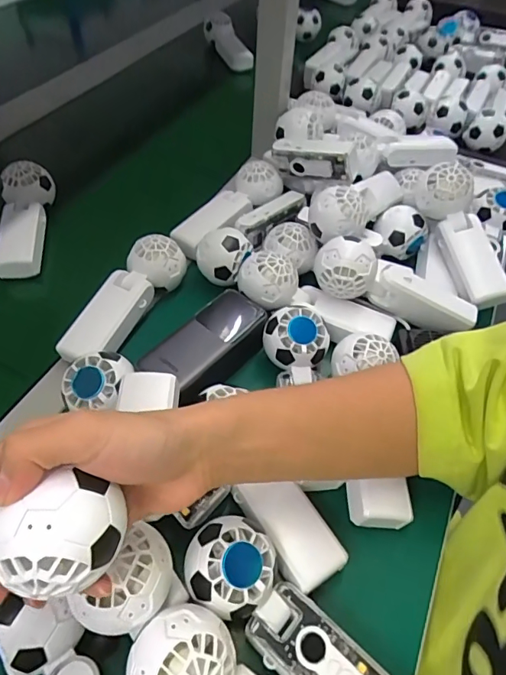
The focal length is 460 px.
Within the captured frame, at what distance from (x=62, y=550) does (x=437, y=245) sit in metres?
0.482

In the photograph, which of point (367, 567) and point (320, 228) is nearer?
point (367, 567)

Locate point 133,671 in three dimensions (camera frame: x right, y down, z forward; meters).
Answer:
(-0.068, 0.190, 0.263)

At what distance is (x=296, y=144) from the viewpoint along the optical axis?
1.818 feet

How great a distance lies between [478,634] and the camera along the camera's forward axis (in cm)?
28.9

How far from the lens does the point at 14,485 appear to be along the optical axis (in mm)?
204

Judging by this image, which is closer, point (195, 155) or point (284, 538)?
point (284, 538)

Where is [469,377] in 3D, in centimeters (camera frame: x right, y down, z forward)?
(15.4, 2.8, 32.5)

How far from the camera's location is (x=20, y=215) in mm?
548

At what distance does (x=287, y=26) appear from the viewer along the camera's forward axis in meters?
0.600

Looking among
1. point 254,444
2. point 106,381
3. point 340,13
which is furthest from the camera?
point 340,13

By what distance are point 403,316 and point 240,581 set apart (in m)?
0.308

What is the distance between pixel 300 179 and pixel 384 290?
0.212m

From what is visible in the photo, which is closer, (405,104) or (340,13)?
(405,104)

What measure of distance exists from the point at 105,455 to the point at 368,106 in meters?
0.705

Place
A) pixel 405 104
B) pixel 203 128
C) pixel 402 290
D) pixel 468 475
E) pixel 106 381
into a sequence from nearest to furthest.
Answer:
pixel 468 475 → pixel 106 381 → pixel 402 290 → pixel 405 104 → pixel 203 128

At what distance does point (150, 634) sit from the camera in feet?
0.890

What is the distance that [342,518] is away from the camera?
0.366 meters

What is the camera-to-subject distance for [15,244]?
522 mm

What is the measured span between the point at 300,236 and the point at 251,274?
0.085 metres

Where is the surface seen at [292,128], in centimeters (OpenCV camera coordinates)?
(5.1, -27.0, 59.2)

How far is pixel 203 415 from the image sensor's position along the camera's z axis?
0.848 feet

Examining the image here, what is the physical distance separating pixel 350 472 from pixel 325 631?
0.351ft
